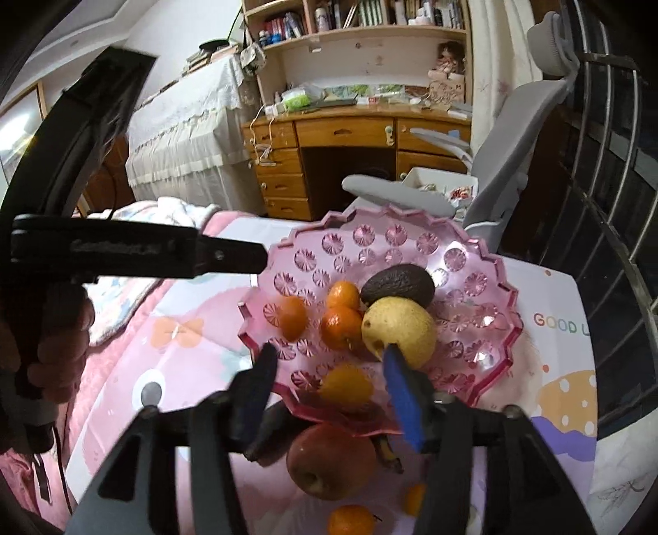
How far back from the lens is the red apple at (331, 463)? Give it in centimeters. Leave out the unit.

14.1

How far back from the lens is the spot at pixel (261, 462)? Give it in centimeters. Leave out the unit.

19.0

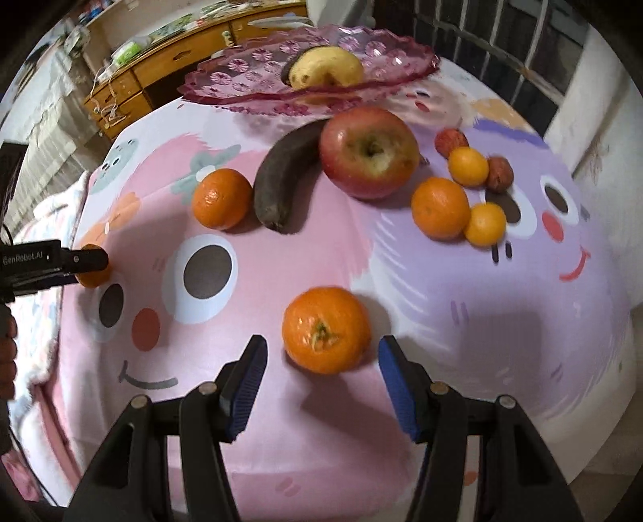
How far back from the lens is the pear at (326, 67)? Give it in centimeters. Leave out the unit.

17.0

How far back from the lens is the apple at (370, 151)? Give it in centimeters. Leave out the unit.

13.1

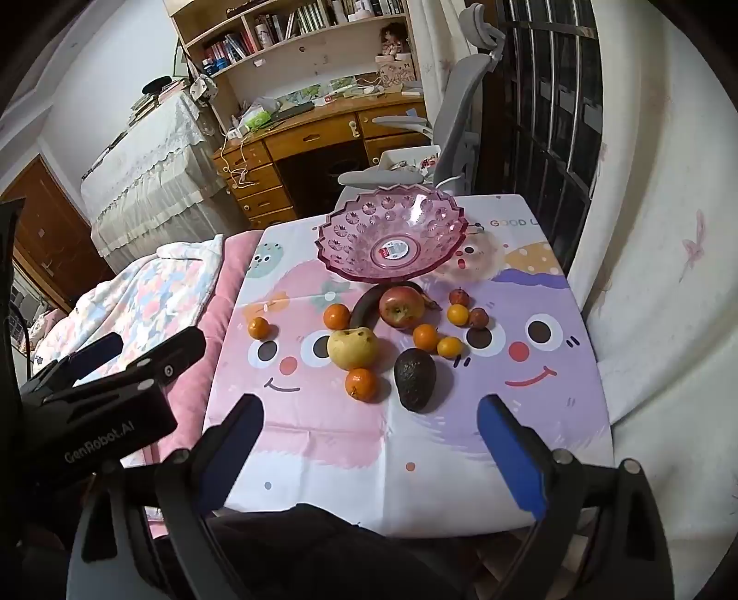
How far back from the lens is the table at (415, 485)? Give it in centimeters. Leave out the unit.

31.5

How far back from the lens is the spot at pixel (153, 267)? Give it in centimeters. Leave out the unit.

101.4

